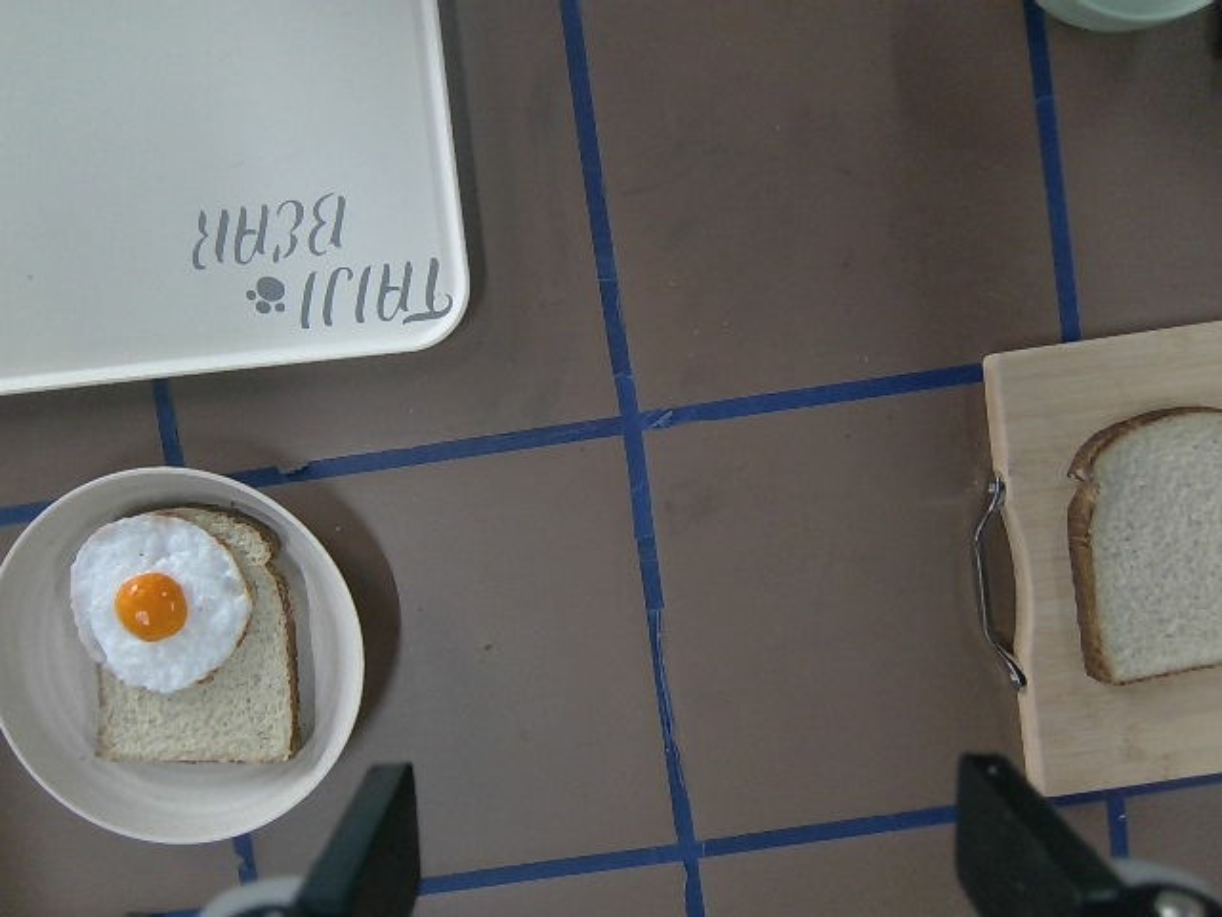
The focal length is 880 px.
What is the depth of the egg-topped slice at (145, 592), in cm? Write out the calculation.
Physical size ≈ 9.2 cm
Edge pixels: (84, 543), (226, 656)
Size in pixels = √((226 - 84)² + (656 - 543)²) = 181 px
Depth = focal length · physical size / size in pixels = 880 · 9.2 / 181 = 44.7 cm
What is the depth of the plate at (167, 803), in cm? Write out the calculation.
Physical size ≈ 19.9 cm
Edge pixels: (182, 469), (182, 843)
Size in pixels = 843 - 469 = 374 px
Depth = focal length · physical size / size in pixels = 880 · 19.9 / 374 = 46.8 cm
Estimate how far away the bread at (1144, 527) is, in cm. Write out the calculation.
Physical size ≈ 13.6 cm
Edge pixels: (1144, 415), (1144, 679)
Size in pixels = 679 - 415 = 264 px
Depth = focal length · physical size / size in pixels = 880 · 13.6 / 264 = 45.3 cm
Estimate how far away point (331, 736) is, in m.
0.463
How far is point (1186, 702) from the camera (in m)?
0.467
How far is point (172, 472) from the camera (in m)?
0.445
